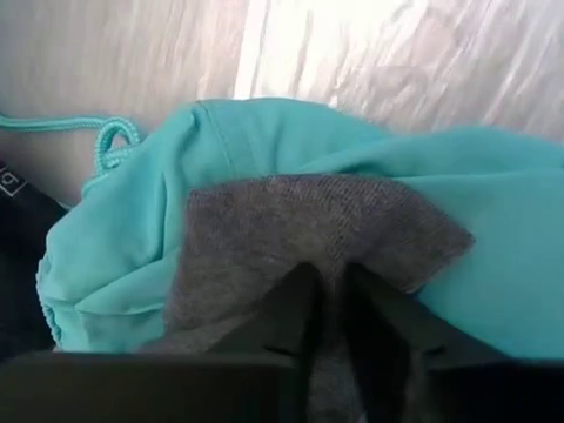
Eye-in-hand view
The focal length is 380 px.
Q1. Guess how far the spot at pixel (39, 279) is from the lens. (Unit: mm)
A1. 130 millimetres

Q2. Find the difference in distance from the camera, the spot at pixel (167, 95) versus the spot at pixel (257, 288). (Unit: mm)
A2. 41 millimetres

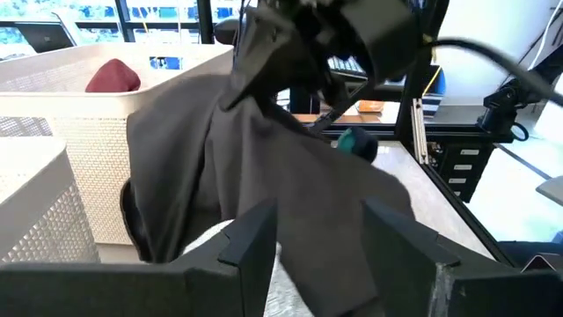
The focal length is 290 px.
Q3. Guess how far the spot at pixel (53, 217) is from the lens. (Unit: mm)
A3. 176 millimetres

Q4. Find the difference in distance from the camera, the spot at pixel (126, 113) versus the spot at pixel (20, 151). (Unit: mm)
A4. 83 millimetres

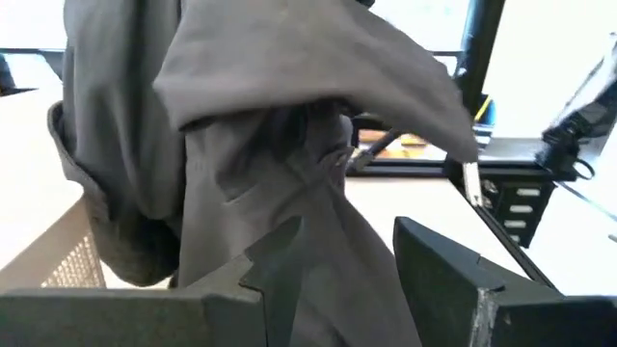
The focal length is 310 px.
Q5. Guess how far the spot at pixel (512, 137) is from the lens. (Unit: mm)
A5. 3250 millimetres

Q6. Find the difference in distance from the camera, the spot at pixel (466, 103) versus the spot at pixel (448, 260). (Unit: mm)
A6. 550 millimetres

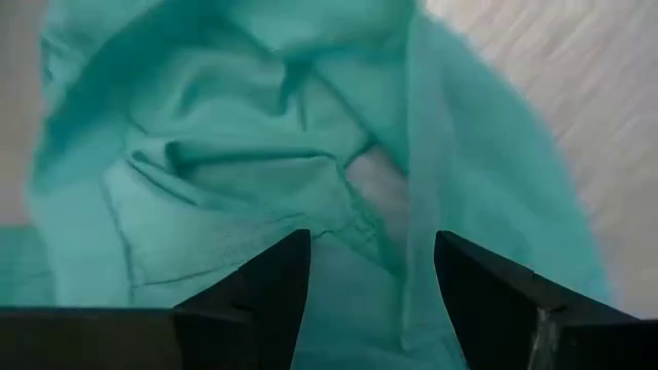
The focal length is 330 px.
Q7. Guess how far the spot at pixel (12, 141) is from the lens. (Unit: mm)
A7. 189 millimetres

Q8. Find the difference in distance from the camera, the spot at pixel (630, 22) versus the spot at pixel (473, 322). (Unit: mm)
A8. 96 millimetres

